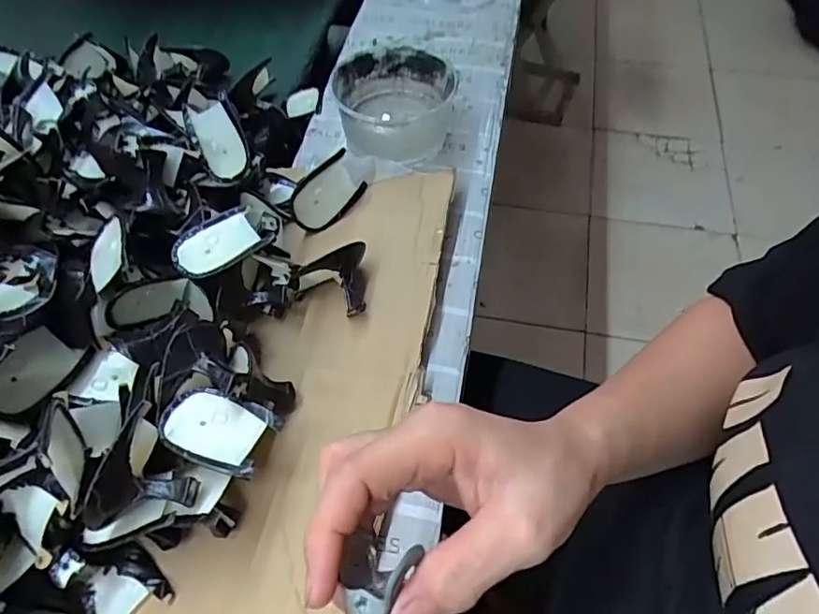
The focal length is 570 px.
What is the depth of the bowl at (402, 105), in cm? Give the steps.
Endpoints: (331, 88), (456, 88)
Actual size ≈ 11.7 cm
Apparent size = 456 - 331 = 125 px
Depth = focal length × actual size / apparent size = 570 × 11.7 / 125 = 53.4 cm
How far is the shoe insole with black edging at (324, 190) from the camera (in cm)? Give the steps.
Endpoints: (302, 229), (365, 181)
Actual size ≈ 6.7 cm
Apparent size = √((365 - 302)² + (229 - 181)²) = 79 px
Depth = focal length × actual size / apparent size = 570 × 6.7 / 79 = 48.3 cm
